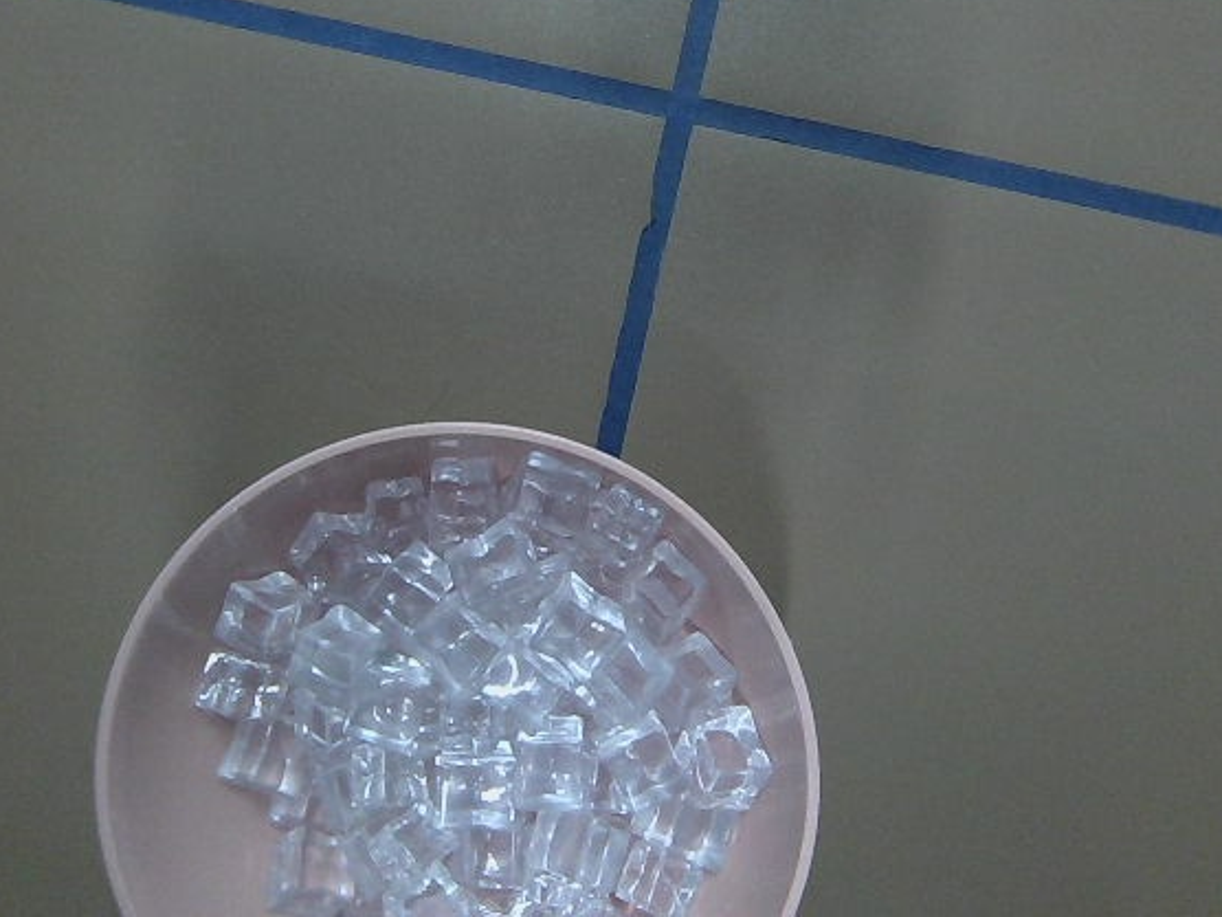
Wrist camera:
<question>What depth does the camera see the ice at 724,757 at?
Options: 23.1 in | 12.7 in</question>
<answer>12.7 in</answer>
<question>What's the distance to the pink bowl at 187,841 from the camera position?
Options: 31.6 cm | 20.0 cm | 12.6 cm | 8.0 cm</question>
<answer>31.6 cm</answer>
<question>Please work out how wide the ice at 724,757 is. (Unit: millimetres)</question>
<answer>24 mm</answer>
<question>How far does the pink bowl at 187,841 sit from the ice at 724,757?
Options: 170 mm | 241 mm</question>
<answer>170 mm</answer>
